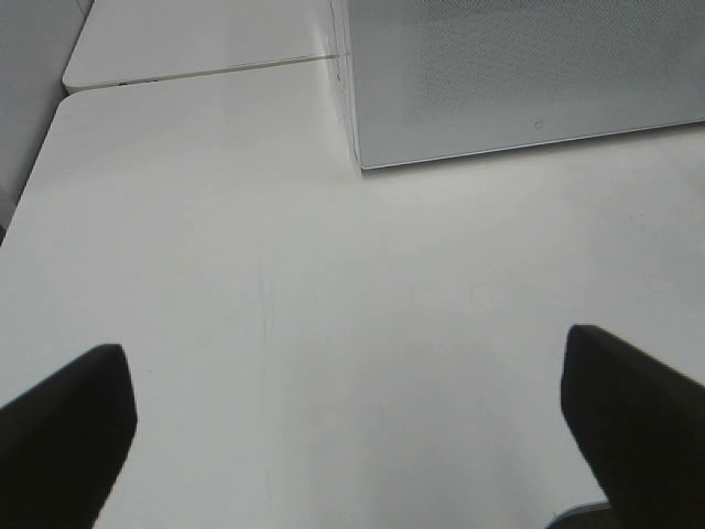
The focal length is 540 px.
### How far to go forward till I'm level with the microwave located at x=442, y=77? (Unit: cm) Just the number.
38.0

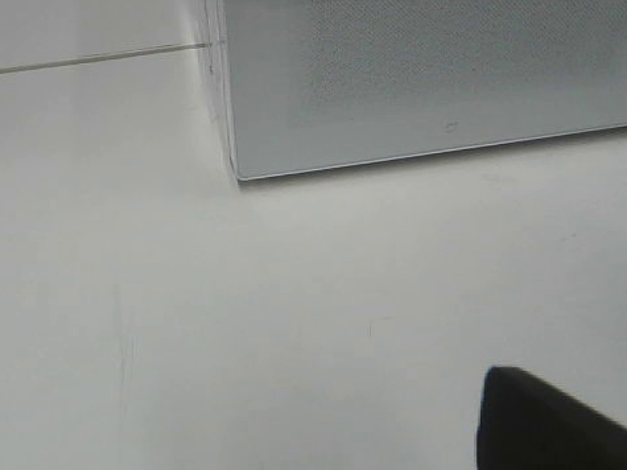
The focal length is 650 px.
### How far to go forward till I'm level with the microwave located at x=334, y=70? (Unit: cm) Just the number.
37.9

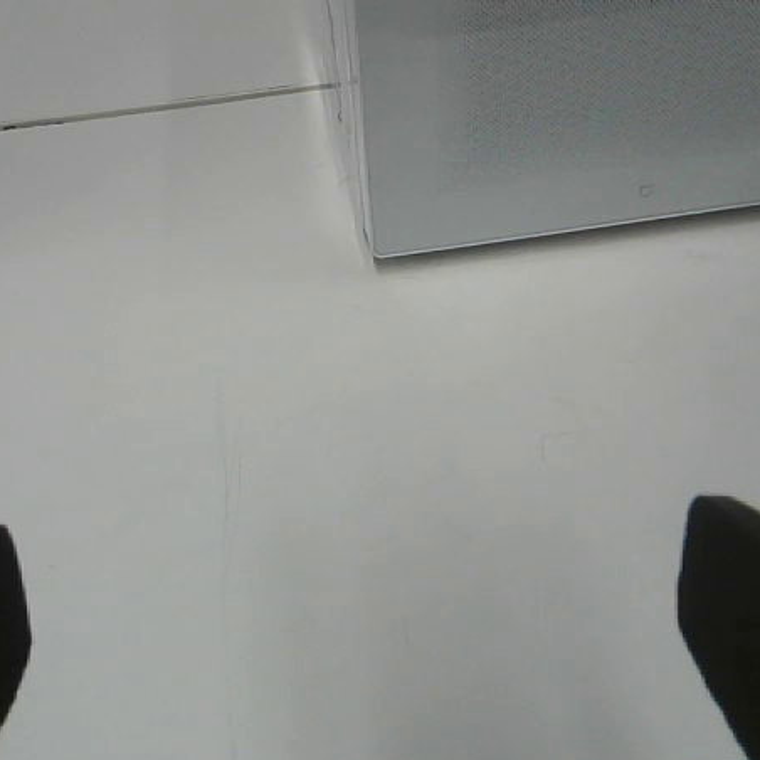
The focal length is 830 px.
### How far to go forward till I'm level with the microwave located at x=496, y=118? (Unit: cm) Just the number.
37.9

